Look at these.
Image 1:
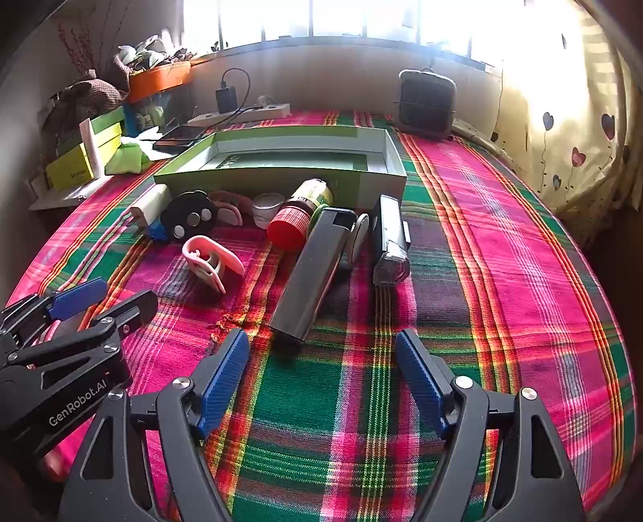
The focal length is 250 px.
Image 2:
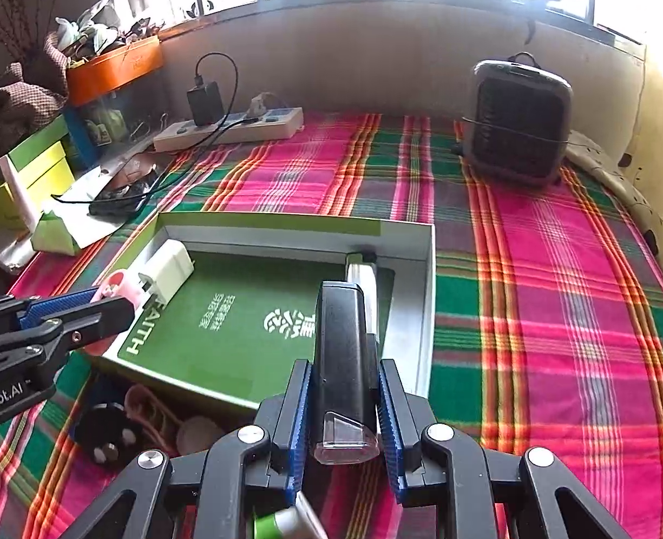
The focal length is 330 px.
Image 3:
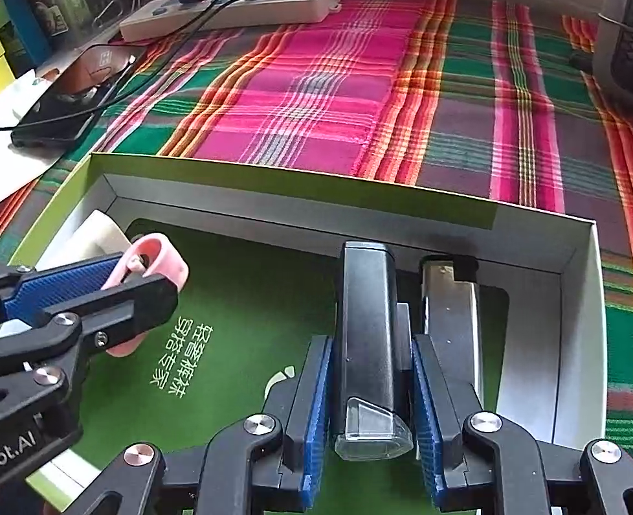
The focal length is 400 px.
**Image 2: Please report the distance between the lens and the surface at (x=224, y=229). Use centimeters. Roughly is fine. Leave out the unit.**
27

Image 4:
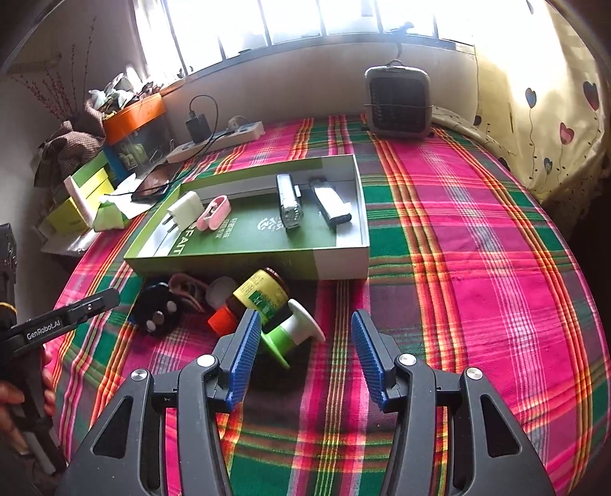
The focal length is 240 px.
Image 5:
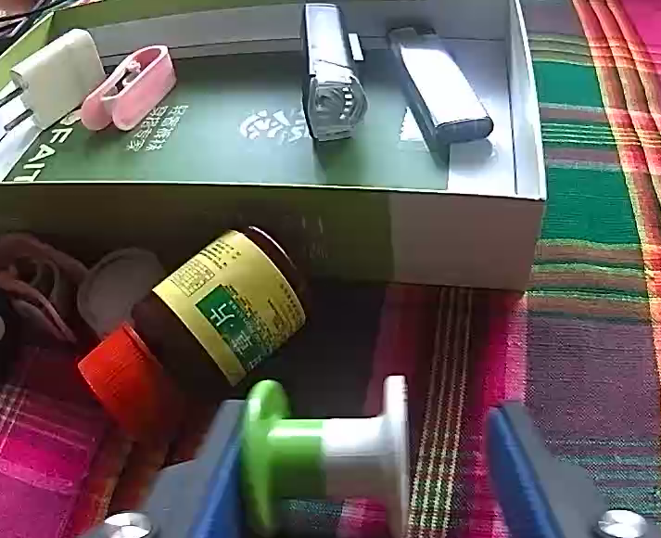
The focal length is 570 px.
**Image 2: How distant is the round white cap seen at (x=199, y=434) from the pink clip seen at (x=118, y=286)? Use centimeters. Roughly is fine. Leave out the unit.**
9

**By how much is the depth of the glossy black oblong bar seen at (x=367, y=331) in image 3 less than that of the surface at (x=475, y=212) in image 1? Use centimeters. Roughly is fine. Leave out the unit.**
10

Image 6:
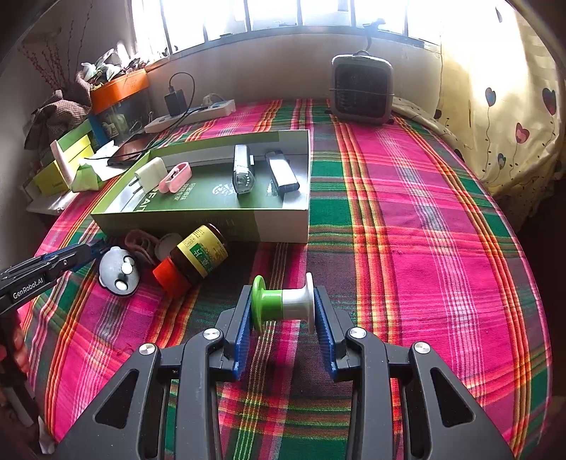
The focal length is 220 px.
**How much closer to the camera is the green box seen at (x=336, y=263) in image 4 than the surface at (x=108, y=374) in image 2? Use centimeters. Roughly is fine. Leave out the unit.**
3

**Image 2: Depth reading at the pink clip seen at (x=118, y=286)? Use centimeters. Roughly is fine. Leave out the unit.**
15

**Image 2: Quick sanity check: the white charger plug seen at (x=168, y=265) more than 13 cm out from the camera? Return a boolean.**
True

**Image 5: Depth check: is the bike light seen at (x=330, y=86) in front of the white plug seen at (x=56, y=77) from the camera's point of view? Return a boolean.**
True

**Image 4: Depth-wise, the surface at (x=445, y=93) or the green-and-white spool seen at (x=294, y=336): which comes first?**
green-and-white spool seen at (x=294, y=336)

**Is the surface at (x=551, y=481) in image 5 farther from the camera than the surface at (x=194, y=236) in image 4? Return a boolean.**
False

